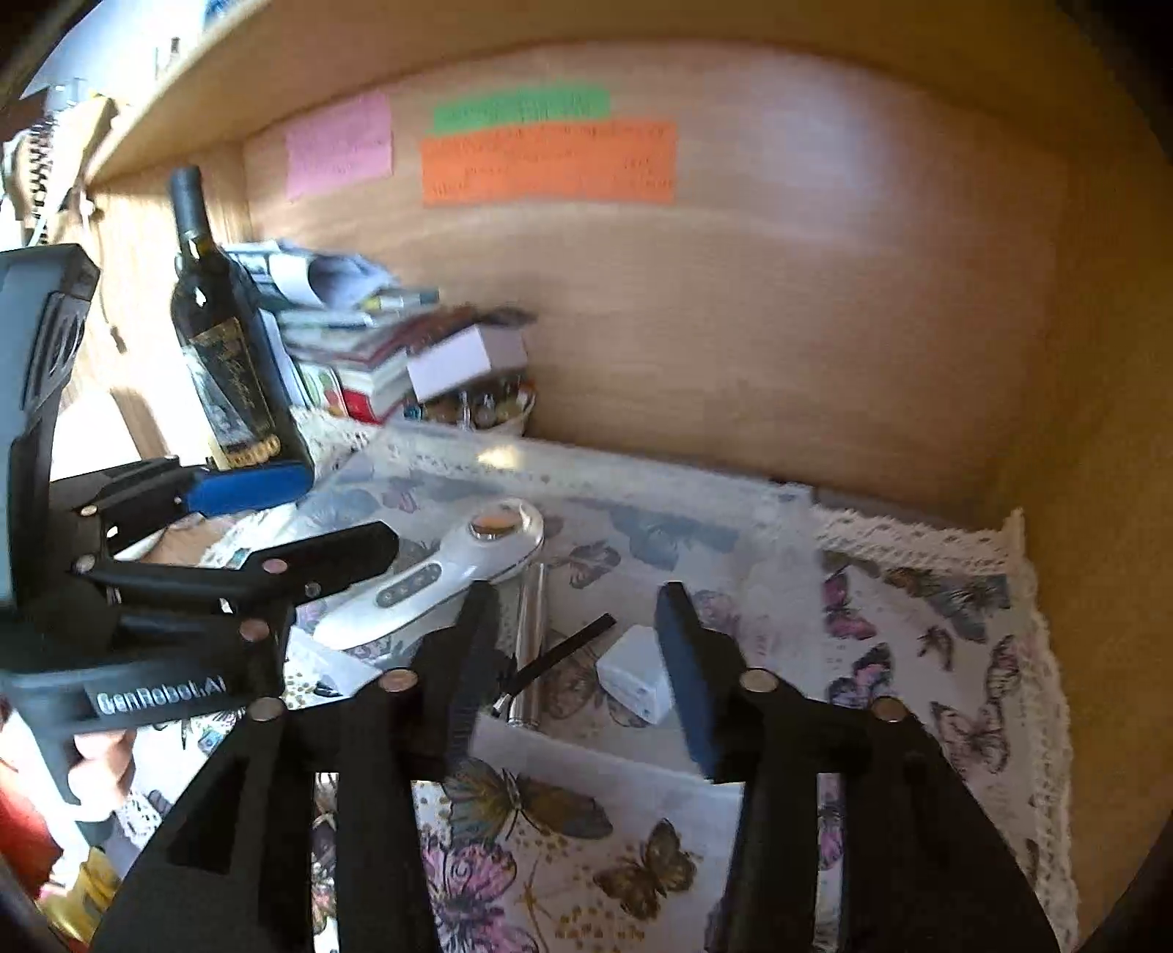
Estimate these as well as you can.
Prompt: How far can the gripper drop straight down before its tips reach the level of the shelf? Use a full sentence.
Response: To bring its tips level with the shelf, the hand must descend 0.102 m.

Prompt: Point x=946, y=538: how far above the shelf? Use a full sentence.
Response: Point x=946, y=538 is 0.017 m above the shelf.

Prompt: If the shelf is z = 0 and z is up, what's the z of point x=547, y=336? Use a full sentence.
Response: Measured up from the shelf, point x=547, y=336 is at 0.079 m.

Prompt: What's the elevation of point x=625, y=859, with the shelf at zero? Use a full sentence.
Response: Point x=625, y=859 is 0.000 m above the shelf.

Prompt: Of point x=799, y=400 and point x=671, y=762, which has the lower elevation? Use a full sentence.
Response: Of point x=799, y=400 and point x=671, y=762, point x=671, y=762 is lower.

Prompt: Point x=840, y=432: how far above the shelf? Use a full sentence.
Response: Point x=840, y=432 is 0.040 m above the shelf.

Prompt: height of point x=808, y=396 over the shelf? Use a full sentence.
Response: Point x=808, y=396 is 0.064 m above the shelf.

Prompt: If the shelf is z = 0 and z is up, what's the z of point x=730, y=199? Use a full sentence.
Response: Measured up from the shelf, point x=730, y=199 is at 0.203 m.

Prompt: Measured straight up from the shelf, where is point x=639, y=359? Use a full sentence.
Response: Point x=639, y=359 is 0.068 m above the shelf.

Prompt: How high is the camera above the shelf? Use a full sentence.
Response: The camera is 0.213 m above the shelf.

